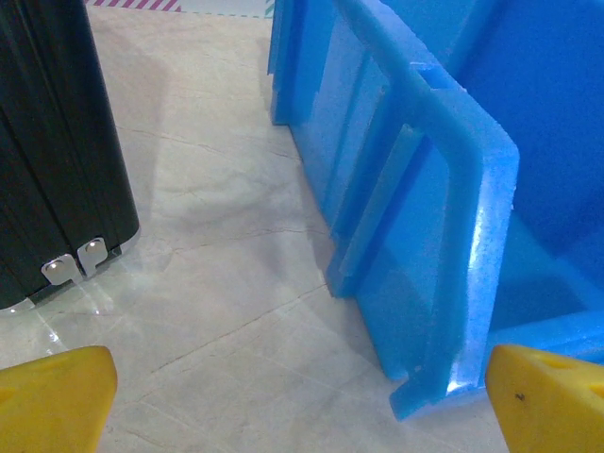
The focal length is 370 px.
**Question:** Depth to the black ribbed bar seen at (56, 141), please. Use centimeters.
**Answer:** In camera coordinates, the black ribbed bar seen at (56, 141) has a depth of 10.6 centimeters.

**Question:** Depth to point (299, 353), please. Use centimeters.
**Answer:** In camera coordinates, point (299, 353) has a depth of 16.0 centimeters.

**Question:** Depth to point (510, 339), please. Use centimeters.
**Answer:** In camera coordinates, point (510, 339) has a depth of 11.7 centimeters.

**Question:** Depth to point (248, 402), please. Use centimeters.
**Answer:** In camera coordinates, point (248, 402) has a depth of 14.4 centimeters.

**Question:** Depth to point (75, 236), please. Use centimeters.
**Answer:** In camera coordinates, point (75, 236) has a depth of 13.2 centimeters.

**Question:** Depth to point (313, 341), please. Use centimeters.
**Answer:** In camera coordinates, point (313, 341) has a depth of 16.4 centimeters.

